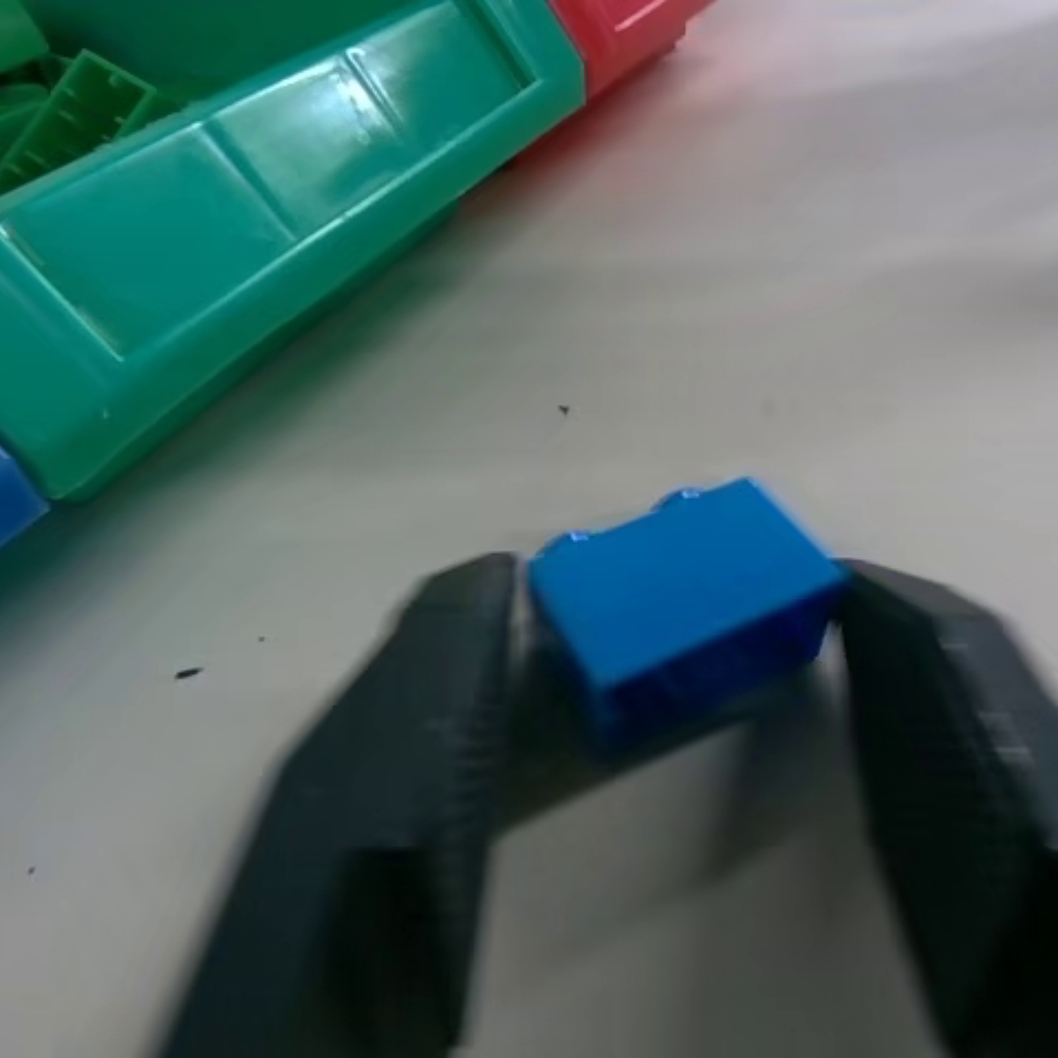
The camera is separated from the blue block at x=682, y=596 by 10.1 centimeters.
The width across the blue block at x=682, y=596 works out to 3.2 centimeters.
